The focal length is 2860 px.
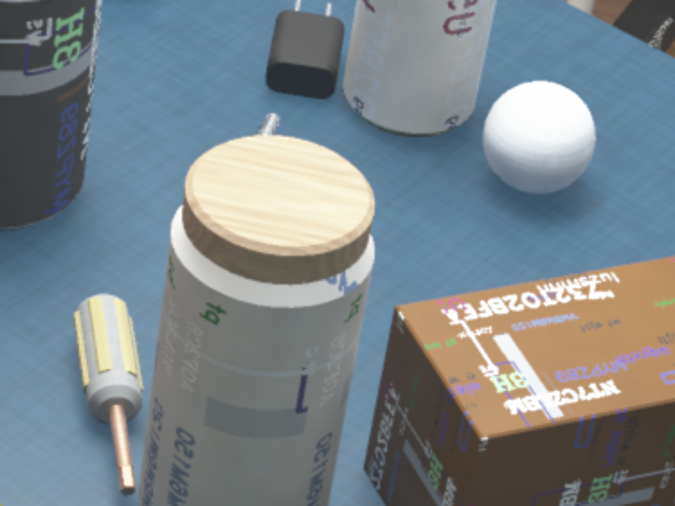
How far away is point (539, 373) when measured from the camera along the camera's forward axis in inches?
36.02

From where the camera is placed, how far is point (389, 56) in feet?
3.627

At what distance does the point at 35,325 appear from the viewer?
1.013m

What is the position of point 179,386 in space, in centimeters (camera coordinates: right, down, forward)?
(-4.9, 4.1, 89.1)

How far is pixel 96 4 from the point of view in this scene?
1.013 m

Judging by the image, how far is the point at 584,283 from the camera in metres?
0.954

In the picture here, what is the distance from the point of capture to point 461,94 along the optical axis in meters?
1.121

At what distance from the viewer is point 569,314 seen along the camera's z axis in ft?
3.084

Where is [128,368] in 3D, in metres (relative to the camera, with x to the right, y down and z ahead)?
(-0.071, 0.039, 0.974)

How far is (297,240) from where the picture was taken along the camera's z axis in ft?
2.790
